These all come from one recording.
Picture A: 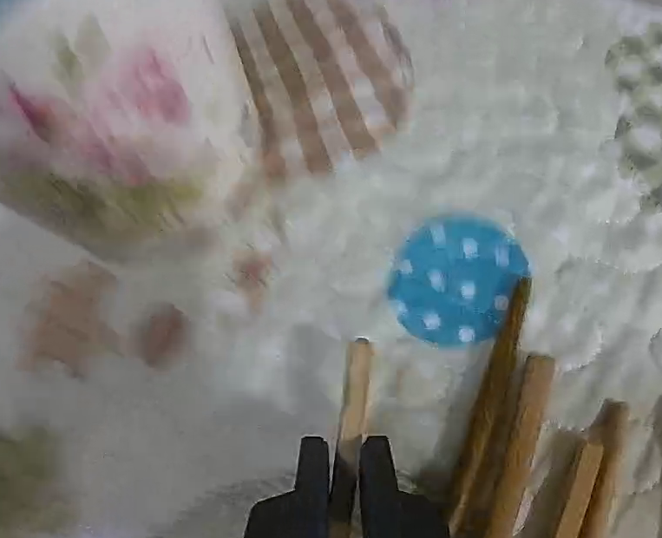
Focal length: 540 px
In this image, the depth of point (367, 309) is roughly 156 millimeters.
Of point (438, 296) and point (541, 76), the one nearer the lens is point (438, 296).
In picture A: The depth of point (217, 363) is 162 millimeters.
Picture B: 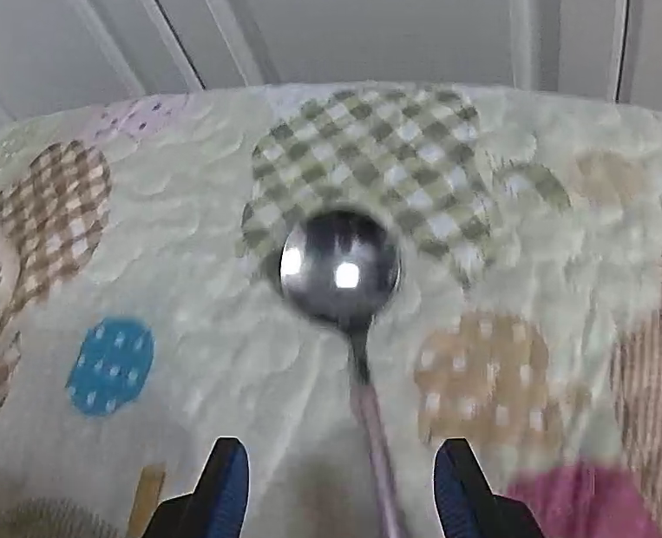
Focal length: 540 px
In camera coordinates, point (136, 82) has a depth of 605 millimeters.
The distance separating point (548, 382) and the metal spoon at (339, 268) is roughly 74 millimeters.
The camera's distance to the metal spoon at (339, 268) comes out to 170 millimeters.
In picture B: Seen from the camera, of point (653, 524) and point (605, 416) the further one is point (605, 416).
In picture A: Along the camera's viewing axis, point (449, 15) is 205 millimeters out.
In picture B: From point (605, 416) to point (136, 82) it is 630 millimeters.
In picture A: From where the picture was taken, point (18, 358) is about 187 millimeters away.
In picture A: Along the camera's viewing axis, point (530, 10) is 197 millimeters out.
